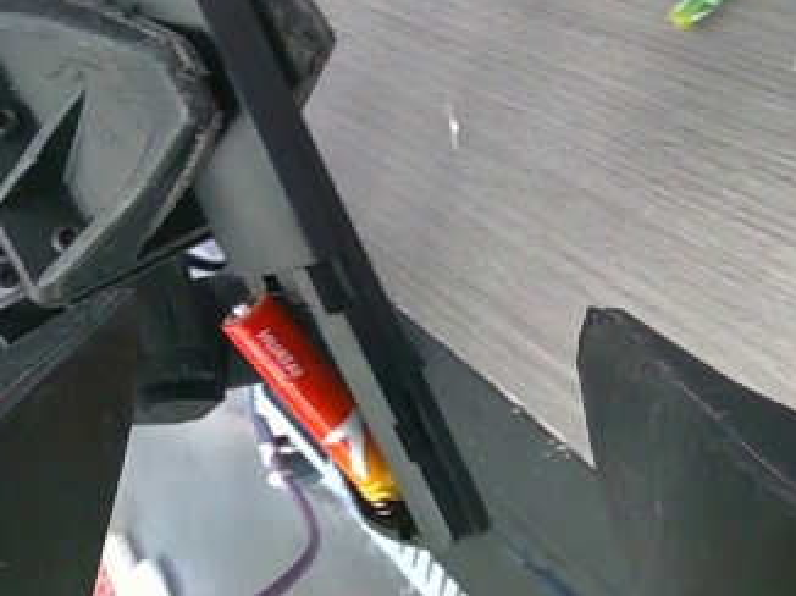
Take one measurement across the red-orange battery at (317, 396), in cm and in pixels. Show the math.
Real span ≈ 4.4 cm
Endpoints: (245, 307), (399, 496)
Span in the image = √((399 - 245)² + (496 - 307)²) = 244 px
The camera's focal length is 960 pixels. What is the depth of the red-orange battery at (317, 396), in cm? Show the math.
Distance = focal length × real span / span in the image = 960 × 4.4 / 244 = 17.3 cm
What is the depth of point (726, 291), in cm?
32.6
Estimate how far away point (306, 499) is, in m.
0.556
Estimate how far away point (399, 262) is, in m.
0.476
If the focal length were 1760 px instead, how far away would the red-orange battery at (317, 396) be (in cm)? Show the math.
Distance = focal length × real span / span in the image = 1760 × 4.4 / 244 = 31.7 cm
